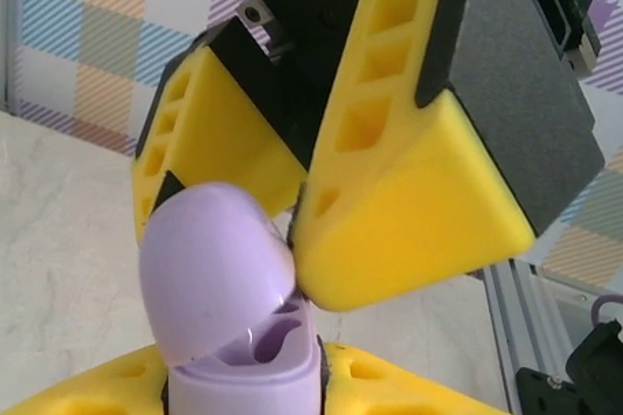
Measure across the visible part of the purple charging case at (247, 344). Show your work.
True size ~ 2.0 cm
Edge pixels: (163, 358), (315, 334)
Size in the image = sqrt((315 - 163)**2 + (358 - 334)**2) = 154 px
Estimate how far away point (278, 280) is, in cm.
7.0
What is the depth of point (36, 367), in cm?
43.1
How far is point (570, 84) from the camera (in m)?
0.103
